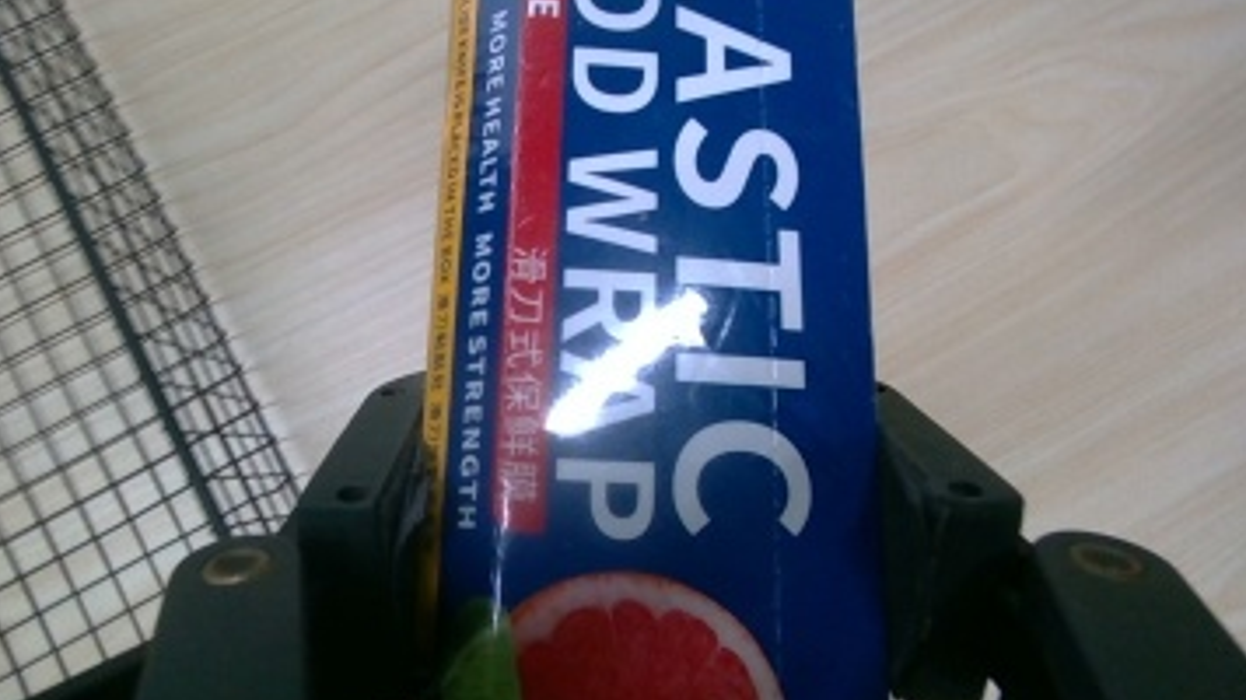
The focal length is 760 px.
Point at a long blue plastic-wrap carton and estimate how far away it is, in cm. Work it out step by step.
Position in the image: (670, 309)
Edges: (432, 378), (873, 378)
Size in pixels = 873 - 432 = 441 px
Real size ≈ 4.9 cm
Distance = focal length * real size / size in pixels = 760 * 4.9 / 441 = 8.4 cm
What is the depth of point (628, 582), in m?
0.077
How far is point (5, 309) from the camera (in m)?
0.247
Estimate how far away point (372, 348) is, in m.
0.251
